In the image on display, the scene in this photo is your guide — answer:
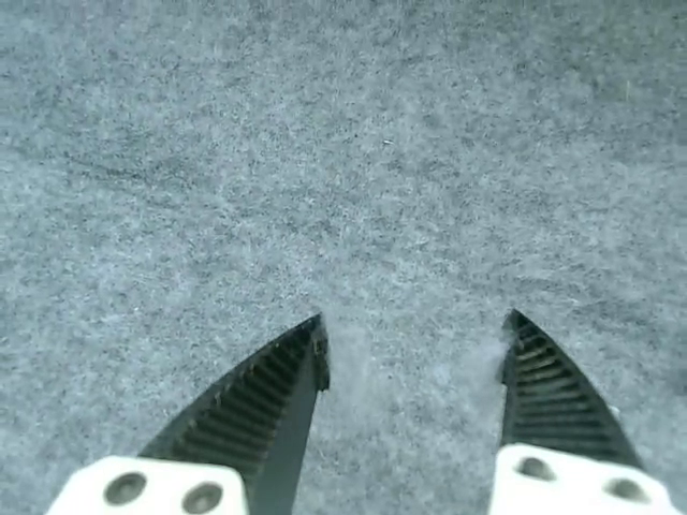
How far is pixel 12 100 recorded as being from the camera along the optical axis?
19.1cm

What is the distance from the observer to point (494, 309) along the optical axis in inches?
6.88

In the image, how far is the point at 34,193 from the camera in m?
0.181

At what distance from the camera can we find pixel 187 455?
8.2cm

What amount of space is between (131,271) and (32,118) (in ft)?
0.248

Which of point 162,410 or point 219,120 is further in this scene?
point 219,120

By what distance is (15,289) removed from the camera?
0.173 meters

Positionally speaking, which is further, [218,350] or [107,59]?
[107,59]

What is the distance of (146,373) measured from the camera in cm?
16.6

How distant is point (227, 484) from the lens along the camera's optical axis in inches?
2.92

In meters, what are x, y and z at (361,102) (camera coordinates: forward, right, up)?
(0.194, 0.007, 0.062)

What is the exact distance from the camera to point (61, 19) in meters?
0.200

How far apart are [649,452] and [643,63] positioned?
152 millimetres

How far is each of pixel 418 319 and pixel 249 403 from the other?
0.288ft

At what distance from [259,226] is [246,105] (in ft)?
0.167

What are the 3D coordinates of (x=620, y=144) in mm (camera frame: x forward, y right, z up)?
(192, 109, 44)

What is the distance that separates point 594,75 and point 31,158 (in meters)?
0.224

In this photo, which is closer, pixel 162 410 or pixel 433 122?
pixel 162 410

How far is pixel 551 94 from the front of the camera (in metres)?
0.196

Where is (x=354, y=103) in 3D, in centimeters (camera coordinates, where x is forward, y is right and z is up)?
(19.4, 0.5, 6.1)
